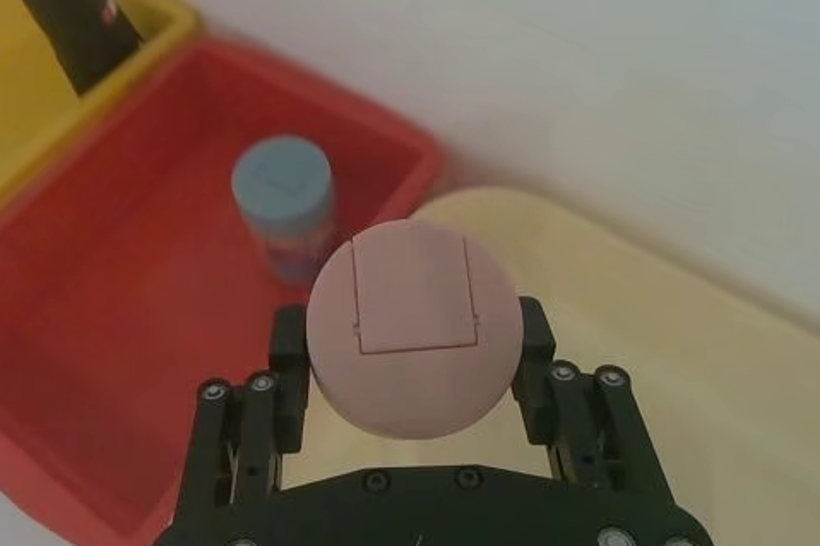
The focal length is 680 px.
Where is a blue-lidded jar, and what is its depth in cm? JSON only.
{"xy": [281, 180], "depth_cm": 32.8}
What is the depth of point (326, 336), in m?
0.16
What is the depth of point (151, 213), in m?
0.42
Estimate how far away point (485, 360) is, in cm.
15.5
